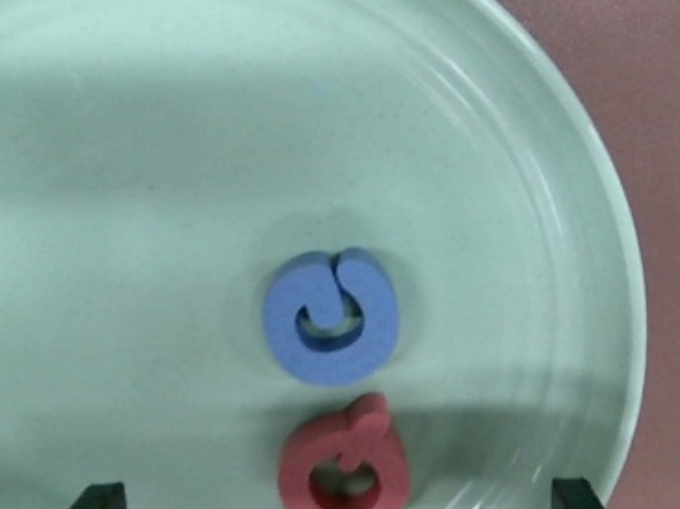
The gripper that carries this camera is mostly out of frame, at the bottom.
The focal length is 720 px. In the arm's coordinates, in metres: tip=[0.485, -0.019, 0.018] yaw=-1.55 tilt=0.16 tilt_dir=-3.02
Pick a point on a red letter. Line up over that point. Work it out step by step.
Red letter: pixel (339, 467)
Where the gripper would land: (341, 468)
Gap right in the picture ≈ 0.000 m
Gap up in the picture ≈ -0.003 m
Picture right, in the arm's axes = (cos(yaw), sin(yaw)) = (cos(-1.55), sin(-1.55)) = (0.021, -1.000)
Picture up, in the arm's axes = (-sin(yaw), cos(yaw)) = (1.000, 0.021)
Move = gap right × picture right + gap up × picture up = 0.000 × (0.021, -1.000) + (-0.003) × (1.000, 0.021) = (-0.003, 0.000) m
New position = tip + move = (0.485, -0.019) + (-0.003, 0.000) = (0.482, -0.019) m
Distance to move = √((-0.003)² + 0.000²) = 0.003 m
Lined up before the move (within 0.02 m)? 0.003 < 0.02, so yes
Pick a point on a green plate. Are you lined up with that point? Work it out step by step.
Green plate: pixel (12, 155)
Where the gripper would land: (341, 468)
Gap right in the picture ≈ -0.070 m
Gap up in the picture ≈ 0.076 m
Picture right, in the arm's axes = (cos(yaw), sin(yaw)) = (cos(-1.55), sin(-1.55)) = (0.021, -1.000)
Picture up, in the arm's axes = (-sin(yaw), cos(yaw)) = (1.000, 0.021)
Move = gap right × picture right + gap up × picture up = -0.070 × (0.021, -1.000) + 0.076 × (1.000, 0.021) = (0.075, 0.072) m
New position = tip + move = (0.485, -0.019) + (0.075, 0.072) = (0.560, 0.053) m
Distance to move = √(0.075² + 0.072²) = 0.104 m
Lined up (within 0.02 m)? 0.104 ≥ 0.02, so no
